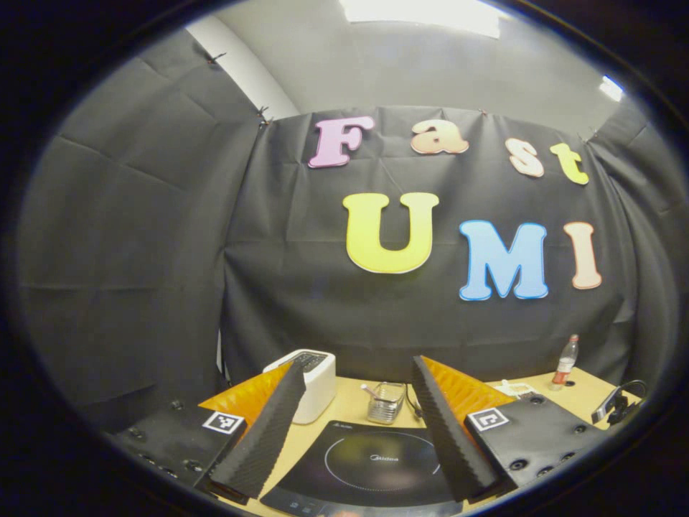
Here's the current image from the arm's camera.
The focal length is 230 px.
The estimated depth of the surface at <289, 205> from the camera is 93.0 cm.
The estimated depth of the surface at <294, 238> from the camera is 88.9 cm.
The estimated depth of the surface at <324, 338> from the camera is 79.3 cm.
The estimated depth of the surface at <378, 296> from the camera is 77.9 cm.
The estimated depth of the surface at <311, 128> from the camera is 102.5 cm.
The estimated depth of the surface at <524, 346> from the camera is 59.3 cm.
